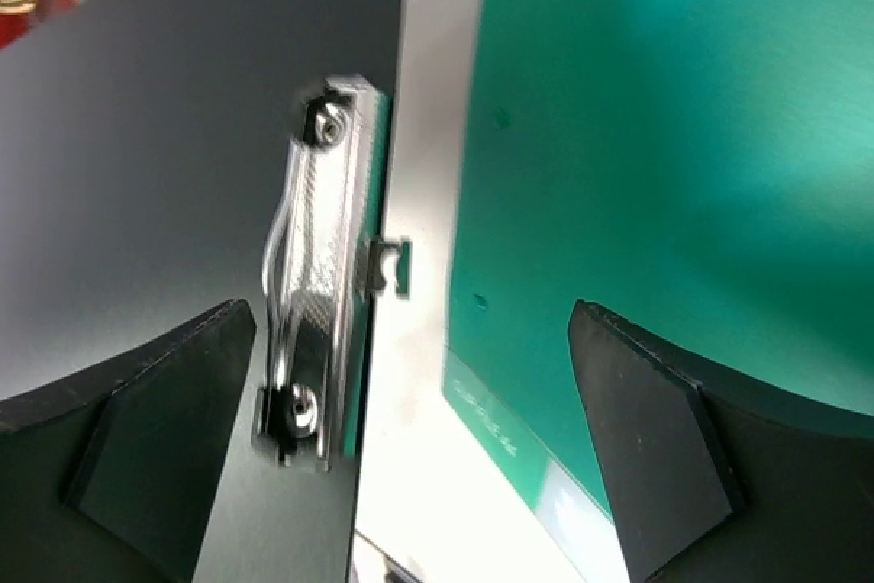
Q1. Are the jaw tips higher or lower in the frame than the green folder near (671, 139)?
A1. Lower.

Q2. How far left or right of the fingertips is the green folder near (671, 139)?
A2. Right 7.4 cm.

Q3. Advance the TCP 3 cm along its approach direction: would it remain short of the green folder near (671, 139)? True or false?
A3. True.

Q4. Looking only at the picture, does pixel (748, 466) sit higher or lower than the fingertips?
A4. Lower.

